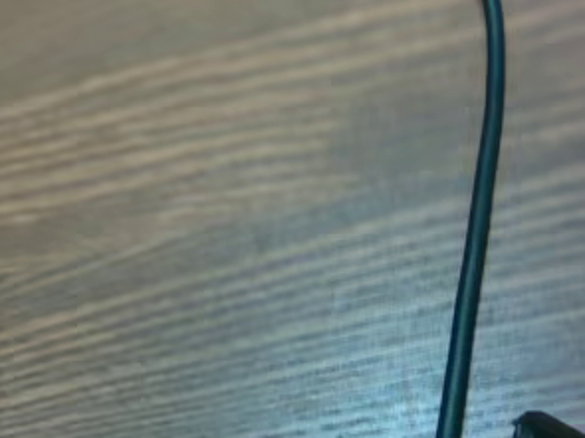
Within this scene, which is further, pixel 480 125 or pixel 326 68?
pixel 326 68

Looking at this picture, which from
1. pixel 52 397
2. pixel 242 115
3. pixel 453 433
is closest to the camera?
pixel 453 433

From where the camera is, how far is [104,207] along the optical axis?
7.75 inches

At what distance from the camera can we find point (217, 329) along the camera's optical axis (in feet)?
0.552

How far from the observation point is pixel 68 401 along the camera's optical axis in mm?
167

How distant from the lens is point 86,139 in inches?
8.41

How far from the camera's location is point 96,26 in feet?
0.797

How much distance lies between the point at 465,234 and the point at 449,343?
28mm

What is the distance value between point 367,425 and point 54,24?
19.8 cm

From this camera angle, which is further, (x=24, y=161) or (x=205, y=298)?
(x=24, y=161)

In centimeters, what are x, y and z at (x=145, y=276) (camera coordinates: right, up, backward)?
(-4.2, -1.7, -18.1)

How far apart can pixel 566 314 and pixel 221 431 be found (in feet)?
0.272

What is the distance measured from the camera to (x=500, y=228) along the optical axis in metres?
0.165

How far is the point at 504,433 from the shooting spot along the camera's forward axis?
142mm

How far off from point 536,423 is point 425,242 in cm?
7.5

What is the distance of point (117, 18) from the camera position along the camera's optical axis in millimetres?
242

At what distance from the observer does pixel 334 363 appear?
15.7cm

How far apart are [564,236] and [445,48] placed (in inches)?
2.68

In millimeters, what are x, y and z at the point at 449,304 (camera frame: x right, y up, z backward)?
(36, -20, -158)

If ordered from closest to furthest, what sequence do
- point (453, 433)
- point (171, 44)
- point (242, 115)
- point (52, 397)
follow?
point (453, 433) → point (52, 397) → point (242, 115) → point (171, 44)

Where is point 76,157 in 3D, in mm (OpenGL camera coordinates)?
(-74, 21, -211)

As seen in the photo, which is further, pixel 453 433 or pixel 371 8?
pixel 371 8
